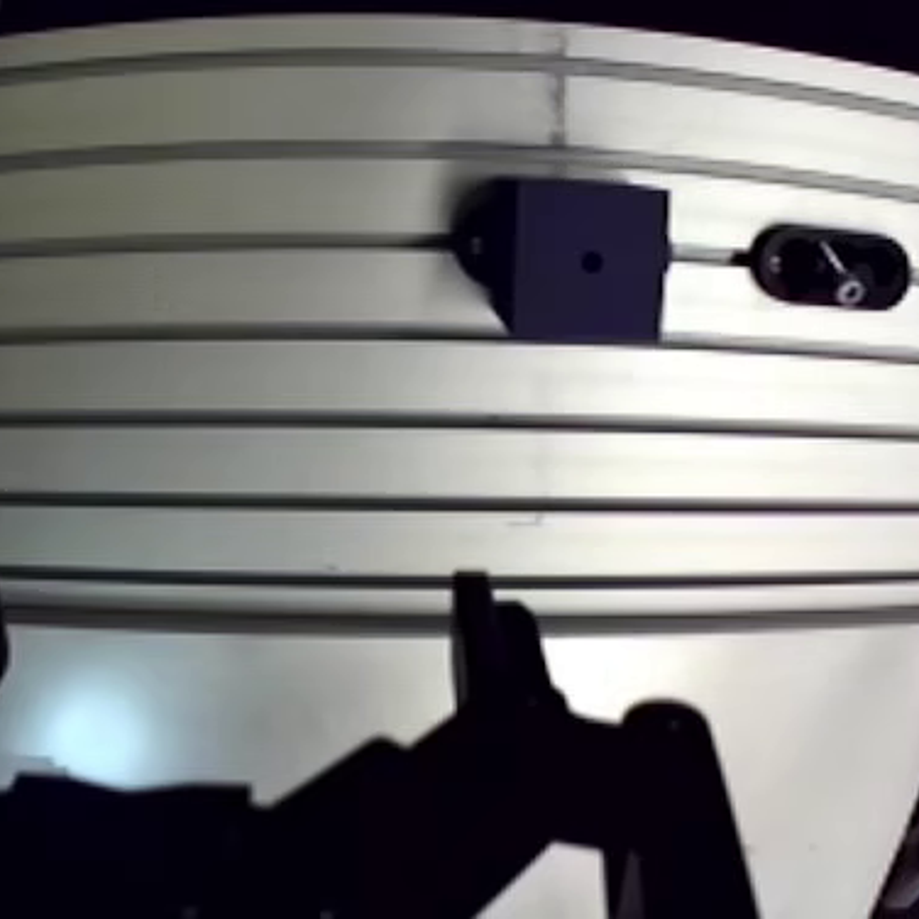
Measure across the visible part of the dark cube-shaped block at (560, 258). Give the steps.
Real span ≈ 7.7 cm
Endpoints: (560, 179), (560, 340)
Span in the image = 340 - 179 = 161 px
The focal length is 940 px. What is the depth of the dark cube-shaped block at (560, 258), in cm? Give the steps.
Depth = focal length * real span / span in the image = 940 * 7.7 / 161 = 45.0 cm
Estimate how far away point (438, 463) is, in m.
0.534
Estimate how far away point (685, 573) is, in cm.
55.9
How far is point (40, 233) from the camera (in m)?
0.485
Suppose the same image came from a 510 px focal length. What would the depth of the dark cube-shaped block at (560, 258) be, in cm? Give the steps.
Depth = focal length * real span / span in the image = 510 * 7.7 / 161 = 24.4 cm
